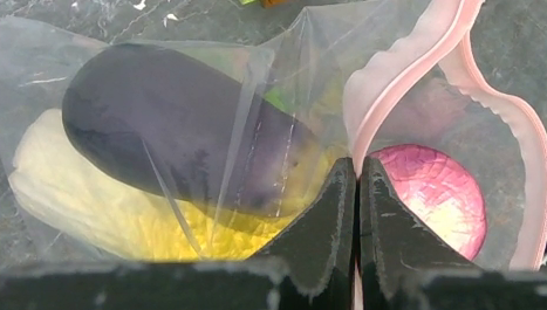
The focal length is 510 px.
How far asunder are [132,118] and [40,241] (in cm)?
13.7

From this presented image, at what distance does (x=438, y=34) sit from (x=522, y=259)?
126mm

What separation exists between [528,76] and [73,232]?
406mm

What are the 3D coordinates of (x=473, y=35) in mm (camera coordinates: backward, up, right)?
(-453, 114, 191)

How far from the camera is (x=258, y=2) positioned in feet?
1.41

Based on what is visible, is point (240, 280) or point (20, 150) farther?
point (20, 150)

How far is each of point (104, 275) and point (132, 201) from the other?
340 mm

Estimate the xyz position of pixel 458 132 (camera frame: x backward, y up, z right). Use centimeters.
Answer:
(-21.8, 1.0, 8.3)

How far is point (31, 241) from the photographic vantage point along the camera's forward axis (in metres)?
0.37

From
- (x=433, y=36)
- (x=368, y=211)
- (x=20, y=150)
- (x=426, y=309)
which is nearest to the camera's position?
(x=426, y=309)

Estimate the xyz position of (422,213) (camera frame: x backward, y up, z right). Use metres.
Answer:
(-0.228, -0.027, 0.068)

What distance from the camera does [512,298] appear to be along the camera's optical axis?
31mm

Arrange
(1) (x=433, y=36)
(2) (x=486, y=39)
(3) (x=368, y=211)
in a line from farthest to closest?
(2) (x=486, y=39) > (1) (x=433, y=36) > (3) (x=368, y=211)

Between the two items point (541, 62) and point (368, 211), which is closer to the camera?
point (368, 211)

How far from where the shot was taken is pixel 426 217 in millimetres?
228

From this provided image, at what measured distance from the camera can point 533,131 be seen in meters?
0.19

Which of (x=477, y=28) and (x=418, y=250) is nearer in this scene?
(x=418, y=250)

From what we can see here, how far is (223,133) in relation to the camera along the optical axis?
0.29 meters

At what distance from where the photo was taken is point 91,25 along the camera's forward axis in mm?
406

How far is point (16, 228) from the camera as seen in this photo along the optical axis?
1.228ft

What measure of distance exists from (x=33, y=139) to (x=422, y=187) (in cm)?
27.7

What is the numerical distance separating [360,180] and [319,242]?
4.3cm

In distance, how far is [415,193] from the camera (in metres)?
0.23
